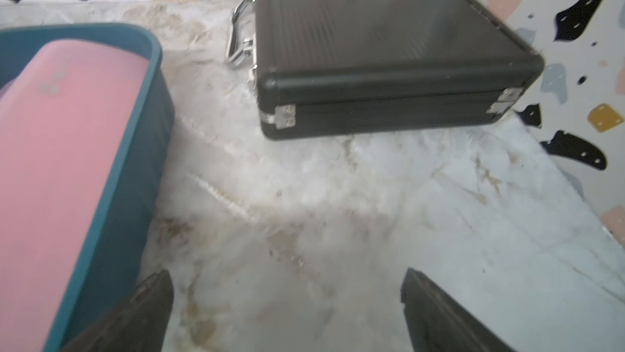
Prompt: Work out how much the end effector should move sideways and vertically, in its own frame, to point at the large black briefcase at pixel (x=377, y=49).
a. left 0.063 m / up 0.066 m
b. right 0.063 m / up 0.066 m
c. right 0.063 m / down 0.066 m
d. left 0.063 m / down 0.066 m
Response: b

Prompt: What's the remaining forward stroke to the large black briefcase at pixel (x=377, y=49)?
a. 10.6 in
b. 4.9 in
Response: b

